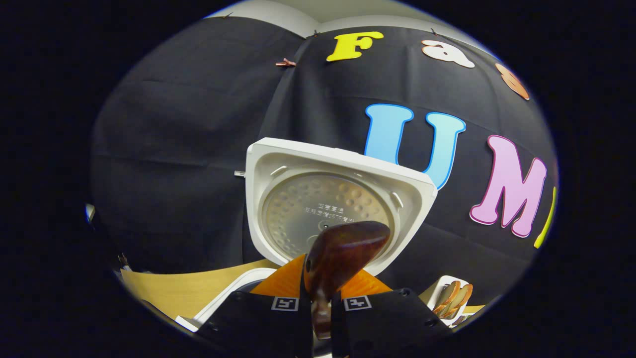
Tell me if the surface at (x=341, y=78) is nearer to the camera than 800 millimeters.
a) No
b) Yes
b) Yes
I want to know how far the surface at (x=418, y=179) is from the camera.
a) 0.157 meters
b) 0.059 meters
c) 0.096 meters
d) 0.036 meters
a) 0.157 meters
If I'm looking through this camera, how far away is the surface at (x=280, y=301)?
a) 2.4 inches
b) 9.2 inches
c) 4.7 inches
a) 2.4 inches
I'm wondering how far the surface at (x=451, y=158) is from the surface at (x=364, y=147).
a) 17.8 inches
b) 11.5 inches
b) 11.5 inches
